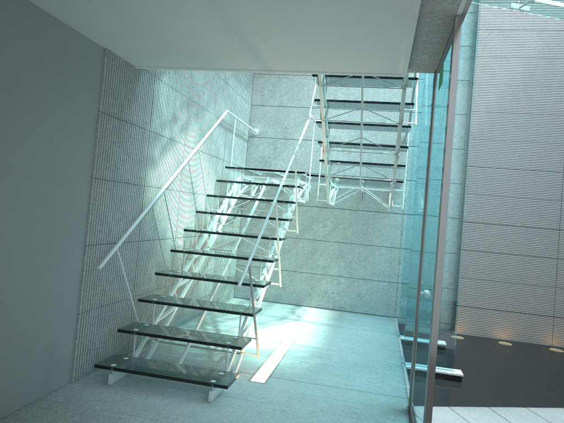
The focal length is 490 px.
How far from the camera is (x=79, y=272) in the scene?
288cm

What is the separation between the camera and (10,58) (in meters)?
2.23

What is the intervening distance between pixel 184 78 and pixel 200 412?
8.63 ft

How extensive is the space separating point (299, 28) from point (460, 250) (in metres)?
2.31

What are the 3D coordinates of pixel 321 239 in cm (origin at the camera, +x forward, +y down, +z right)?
(590, 55, 48)

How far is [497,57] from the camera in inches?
215

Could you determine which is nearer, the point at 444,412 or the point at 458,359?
the point at 444,412

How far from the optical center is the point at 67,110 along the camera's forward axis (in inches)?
105

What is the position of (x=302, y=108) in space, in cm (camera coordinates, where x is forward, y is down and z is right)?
(604, -106, 25)

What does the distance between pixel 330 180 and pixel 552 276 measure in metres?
2.64

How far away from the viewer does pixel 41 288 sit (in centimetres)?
256

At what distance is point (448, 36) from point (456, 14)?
25 cm

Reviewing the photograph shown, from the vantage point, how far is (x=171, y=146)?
13.0 feet

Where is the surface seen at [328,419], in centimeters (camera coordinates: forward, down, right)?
(267, 123, 25)

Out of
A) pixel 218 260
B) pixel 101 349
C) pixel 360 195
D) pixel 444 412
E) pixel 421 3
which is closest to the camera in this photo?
pixel 421 3

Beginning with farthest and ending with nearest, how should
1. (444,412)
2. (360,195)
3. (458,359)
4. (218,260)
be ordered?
(360,195) → (218,260) → (458,359) → (444,412)

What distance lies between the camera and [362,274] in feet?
19.0

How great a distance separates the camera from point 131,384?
2925mm

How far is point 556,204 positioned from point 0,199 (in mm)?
5214

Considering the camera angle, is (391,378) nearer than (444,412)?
No

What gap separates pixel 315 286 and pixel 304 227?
716mm

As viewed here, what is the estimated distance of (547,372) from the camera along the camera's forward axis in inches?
165
